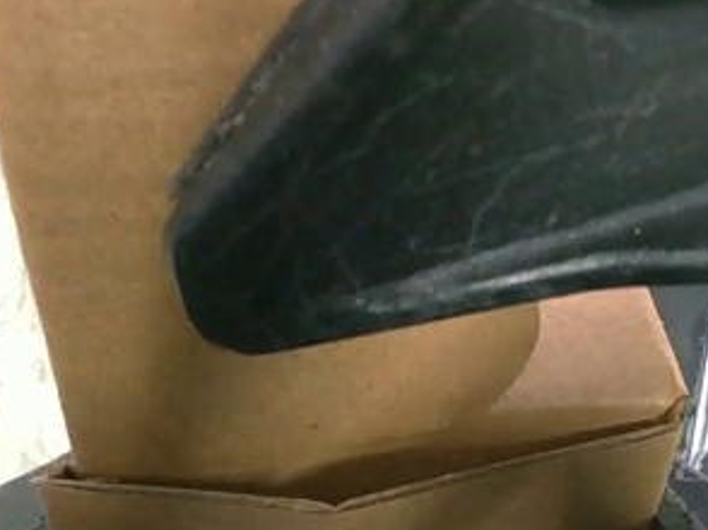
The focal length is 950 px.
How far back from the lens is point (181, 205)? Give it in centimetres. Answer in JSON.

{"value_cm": 6.4}

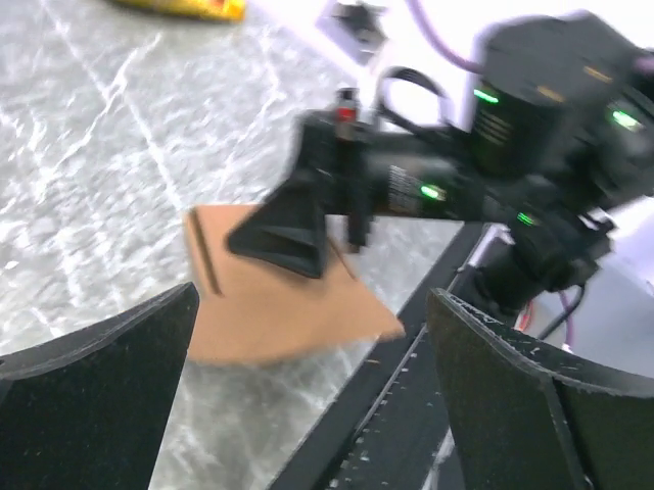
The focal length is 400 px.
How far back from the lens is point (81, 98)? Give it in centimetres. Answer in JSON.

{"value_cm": 44.0}

